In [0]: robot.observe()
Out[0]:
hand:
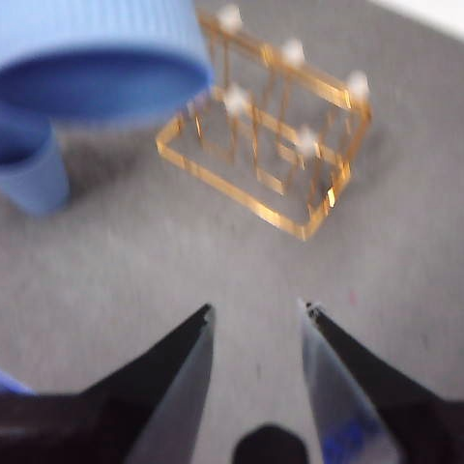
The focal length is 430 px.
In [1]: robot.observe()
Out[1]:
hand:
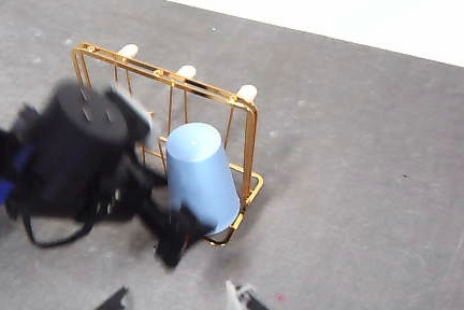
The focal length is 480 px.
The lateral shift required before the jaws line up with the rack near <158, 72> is 30 mm left.
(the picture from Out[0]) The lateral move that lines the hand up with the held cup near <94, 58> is 99 mm left.
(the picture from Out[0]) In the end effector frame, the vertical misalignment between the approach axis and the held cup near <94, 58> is 74 mm up.
